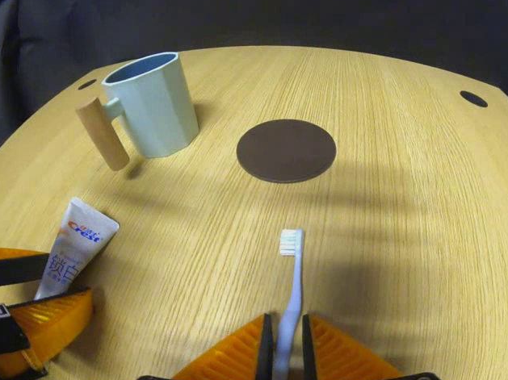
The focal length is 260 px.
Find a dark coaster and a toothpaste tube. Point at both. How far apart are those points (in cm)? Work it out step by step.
Dark coaster: pixel (286, 148), depth ≈ 23.9 cm
Toothpaste tube: pixel (89, 227), depth ≈ 16.1 cm
Offset in the image plane ≈ 17.5 cm
Depth offset = 23.9 − 16.1 = 7.8 cm
Total distance = √(offset in the image plane² + depth offset²) = √(17.5² + 7.8²) = 19.2 cm
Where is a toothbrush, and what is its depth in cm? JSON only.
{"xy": [293, 233], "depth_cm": 18.4}
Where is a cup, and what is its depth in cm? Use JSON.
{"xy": [146, 85], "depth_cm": 17.1}
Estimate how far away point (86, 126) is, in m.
0.153
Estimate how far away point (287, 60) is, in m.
0.389
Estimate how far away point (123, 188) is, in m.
0.217
